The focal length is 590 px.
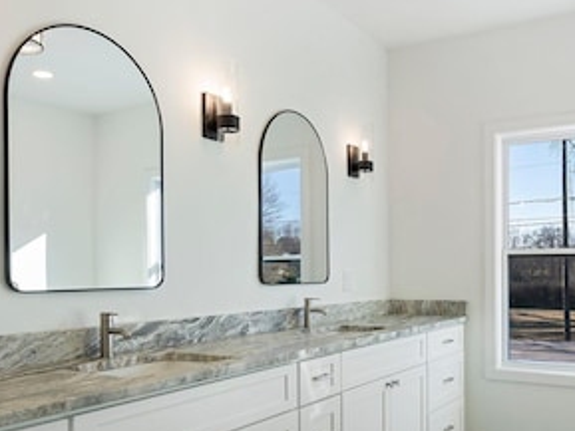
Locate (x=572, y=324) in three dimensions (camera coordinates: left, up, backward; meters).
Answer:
(-1.83, -0.70, -3.49)

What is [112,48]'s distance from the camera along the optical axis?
2.41 meters

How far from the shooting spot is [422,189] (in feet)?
13.3

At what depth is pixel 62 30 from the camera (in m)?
2.25

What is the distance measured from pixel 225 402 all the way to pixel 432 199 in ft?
8.26

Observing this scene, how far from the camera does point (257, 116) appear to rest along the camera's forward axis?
10.2 ft

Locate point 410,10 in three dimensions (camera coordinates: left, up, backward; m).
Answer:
(-0.78, 1.24, -3.69)

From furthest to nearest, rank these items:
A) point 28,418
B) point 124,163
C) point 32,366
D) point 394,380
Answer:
point 394,380, point 124,163, point 32,366, point 28,418

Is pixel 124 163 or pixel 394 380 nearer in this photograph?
pixel 124 163

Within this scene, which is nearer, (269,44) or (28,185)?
(28,185)

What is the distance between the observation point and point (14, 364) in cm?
194

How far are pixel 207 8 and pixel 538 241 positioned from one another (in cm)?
241

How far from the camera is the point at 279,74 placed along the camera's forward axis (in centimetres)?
327

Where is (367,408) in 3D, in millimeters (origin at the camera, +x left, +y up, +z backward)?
(-377, -908, -2652)

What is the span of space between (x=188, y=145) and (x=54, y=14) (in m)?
0.69

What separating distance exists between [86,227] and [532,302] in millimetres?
2782

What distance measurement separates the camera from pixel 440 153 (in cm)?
401

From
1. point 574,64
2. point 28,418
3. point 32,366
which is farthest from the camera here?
point 574,64

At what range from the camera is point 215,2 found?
9.58 feet

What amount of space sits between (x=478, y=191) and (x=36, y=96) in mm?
2690

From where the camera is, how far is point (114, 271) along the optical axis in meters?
2.29

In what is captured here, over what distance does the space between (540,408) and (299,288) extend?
1743 mm

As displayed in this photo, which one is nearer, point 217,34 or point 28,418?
point 28,418
